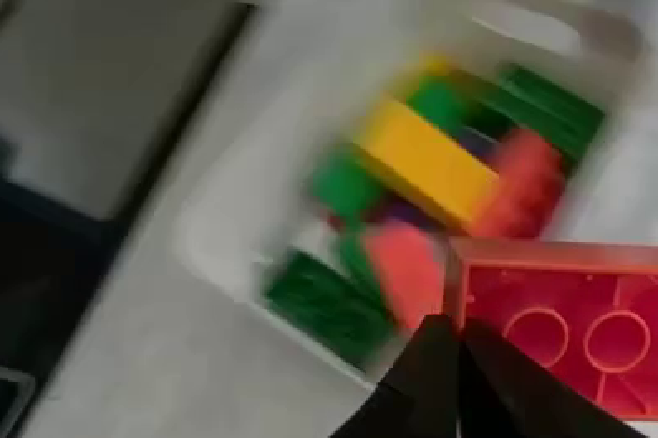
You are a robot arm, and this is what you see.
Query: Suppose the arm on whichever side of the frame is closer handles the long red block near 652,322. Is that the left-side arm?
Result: no
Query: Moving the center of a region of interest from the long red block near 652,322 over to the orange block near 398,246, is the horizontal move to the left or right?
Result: left
